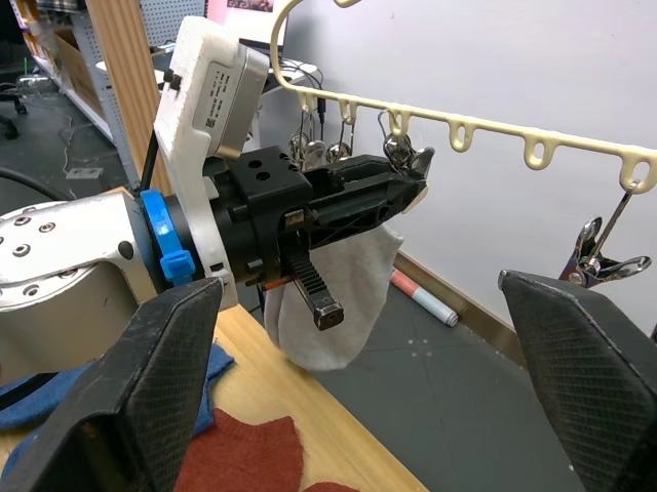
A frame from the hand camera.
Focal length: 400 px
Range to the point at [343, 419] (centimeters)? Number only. 33.5
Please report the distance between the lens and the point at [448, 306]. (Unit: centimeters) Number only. 124.4
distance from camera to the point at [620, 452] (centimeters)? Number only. 6.4
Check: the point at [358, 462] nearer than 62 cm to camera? Yes
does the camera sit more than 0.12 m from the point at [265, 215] Yes
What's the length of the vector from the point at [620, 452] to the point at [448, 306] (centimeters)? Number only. 123.3
